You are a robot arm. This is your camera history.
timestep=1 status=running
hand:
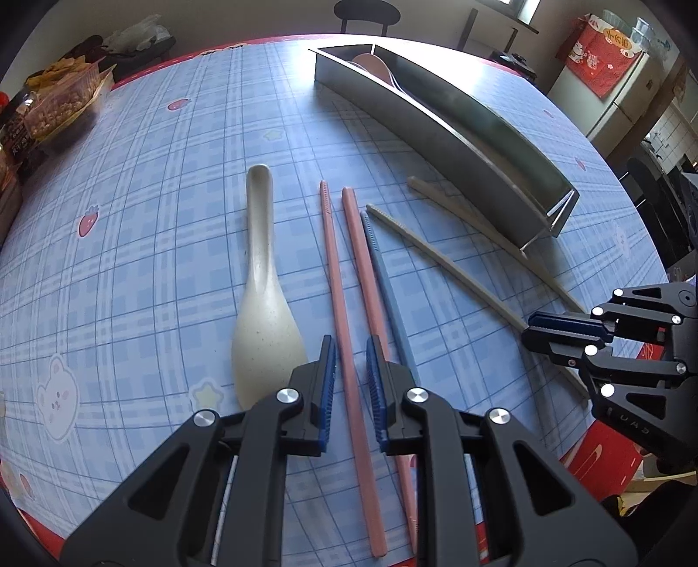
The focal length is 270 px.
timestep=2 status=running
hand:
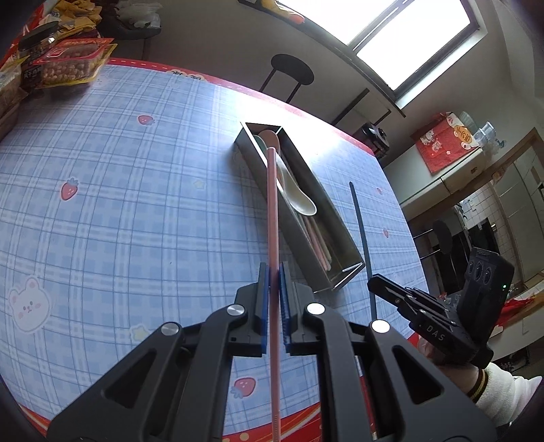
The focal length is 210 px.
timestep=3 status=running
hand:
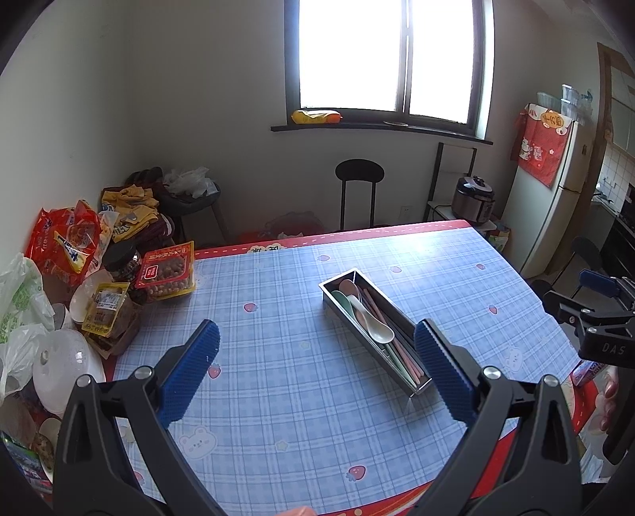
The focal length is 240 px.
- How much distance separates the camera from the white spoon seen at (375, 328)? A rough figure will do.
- 424 mm
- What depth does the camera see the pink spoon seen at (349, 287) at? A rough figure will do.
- 502 mm
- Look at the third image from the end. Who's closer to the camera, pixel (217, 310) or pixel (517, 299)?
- pixel (217, 310)
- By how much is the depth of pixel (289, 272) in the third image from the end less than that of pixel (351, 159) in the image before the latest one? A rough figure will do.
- 419 mm
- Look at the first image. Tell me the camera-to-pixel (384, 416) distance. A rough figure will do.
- 75 mm
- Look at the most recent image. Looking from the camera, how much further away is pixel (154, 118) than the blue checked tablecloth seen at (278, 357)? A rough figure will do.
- 490 mm
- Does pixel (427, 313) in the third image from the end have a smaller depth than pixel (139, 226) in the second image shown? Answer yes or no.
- yes
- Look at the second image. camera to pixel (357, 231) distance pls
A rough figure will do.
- 403 mm
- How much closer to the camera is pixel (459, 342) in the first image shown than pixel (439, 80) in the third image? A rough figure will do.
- 1043 mm
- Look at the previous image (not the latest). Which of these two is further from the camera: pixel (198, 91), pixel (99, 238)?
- pixel (198, 91)
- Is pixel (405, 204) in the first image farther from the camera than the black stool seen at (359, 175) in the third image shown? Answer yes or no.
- no
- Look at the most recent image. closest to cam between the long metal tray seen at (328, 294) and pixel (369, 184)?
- the long metal tray seen at (328, 294)
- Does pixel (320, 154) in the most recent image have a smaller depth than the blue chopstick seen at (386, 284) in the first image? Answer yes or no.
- no
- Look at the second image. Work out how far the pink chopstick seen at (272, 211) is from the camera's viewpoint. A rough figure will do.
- 143 mm
